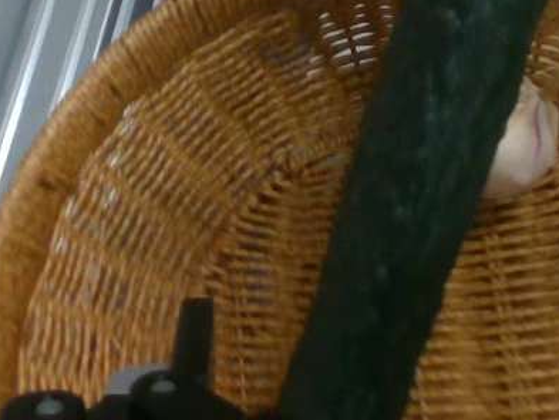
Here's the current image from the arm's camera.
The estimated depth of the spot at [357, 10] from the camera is 30 centimetres.
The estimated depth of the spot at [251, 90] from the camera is 32 centimetres.
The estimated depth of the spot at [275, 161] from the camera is 33 centimetres.
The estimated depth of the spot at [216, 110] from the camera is 32 centimetres.
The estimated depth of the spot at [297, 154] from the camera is 33 centimetres.
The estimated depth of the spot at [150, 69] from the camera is 30 centimetres.
